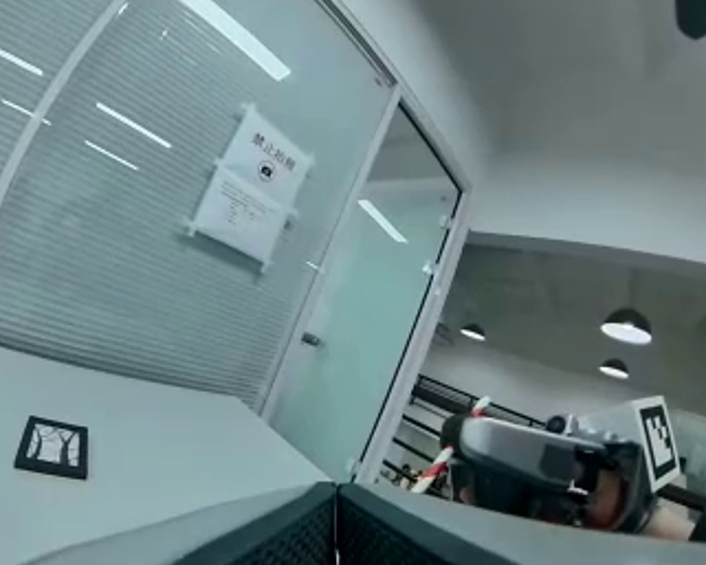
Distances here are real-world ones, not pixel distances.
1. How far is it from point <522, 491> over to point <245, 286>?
1.13 meters.
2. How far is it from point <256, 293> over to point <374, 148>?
0.88 meters.
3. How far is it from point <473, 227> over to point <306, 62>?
1.60 meters.
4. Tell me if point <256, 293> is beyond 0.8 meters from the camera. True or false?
True.
